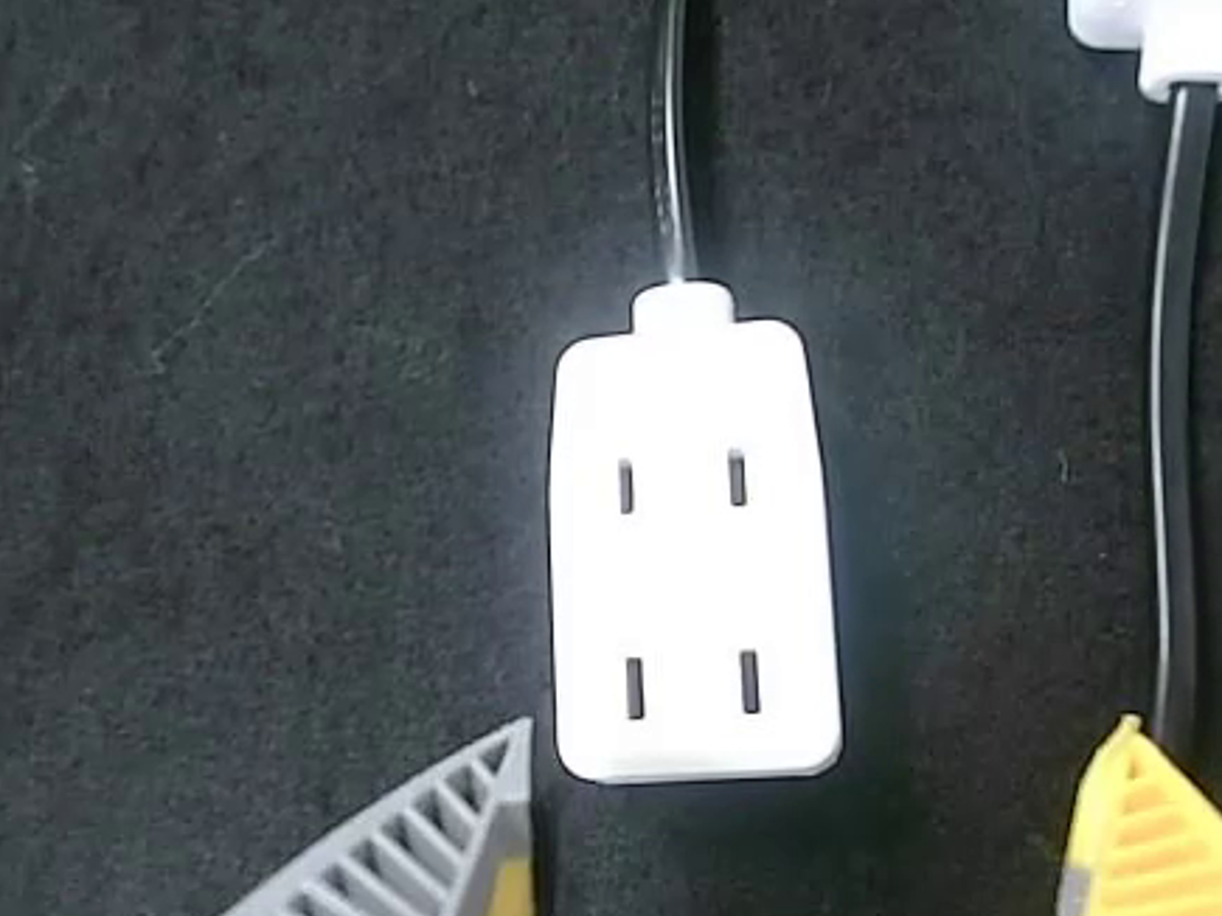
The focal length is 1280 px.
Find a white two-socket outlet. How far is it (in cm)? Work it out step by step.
Location: (686, 498)
Edges: (679, 285), (701, 776)
Size in pixels = √((701 - 679)² + (776 - 285)²) = 491 px
True size ≈ 5.6 cm
Distance from the camera = focal length · true size / size in pixels = 1280 · 5.6 / 491 = 14.6 cm
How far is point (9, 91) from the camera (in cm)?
17.2
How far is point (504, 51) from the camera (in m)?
0.163
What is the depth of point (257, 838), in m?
0.153
